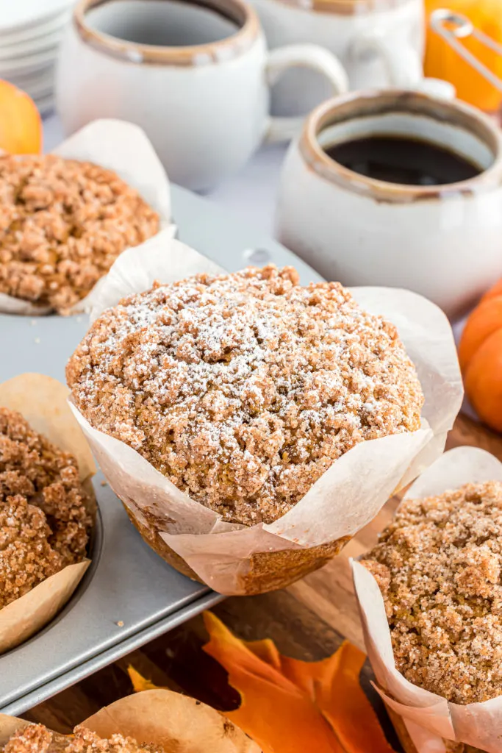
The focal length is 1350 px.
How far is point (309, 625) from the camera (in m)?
0.411
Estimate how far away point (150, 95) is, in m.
0.530
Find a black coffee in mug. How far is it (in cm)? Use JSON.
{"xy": [403, 159], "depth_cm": 51.9}
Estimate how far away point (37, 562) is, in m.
0.376
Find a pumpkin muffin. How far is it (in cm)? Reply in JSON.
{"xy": [244, 383], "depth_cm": 36.1}
